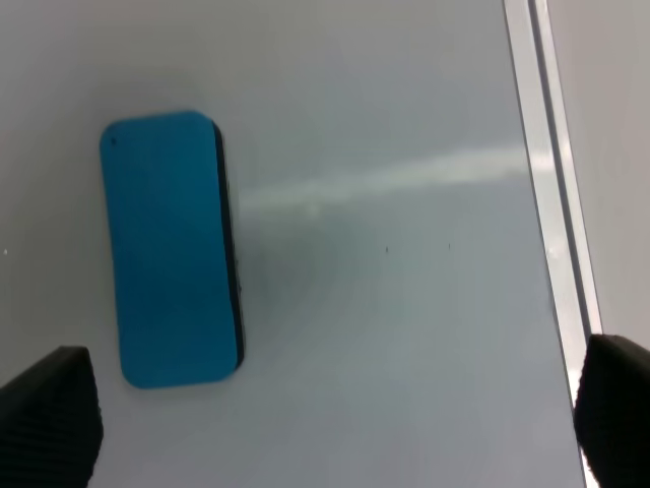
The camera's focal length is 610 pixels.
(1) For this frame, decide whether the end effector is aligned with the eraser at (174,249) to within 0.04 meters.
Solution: Nope.
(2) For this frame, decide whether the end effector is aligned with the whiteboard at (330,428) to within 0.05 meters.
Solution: Nope.
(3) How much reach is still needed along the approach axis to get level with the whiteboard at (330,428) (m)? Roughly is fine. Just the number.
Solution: 0.10
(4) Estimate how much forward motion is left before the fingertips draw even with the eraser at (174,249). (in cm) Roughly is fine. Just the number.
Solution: 14
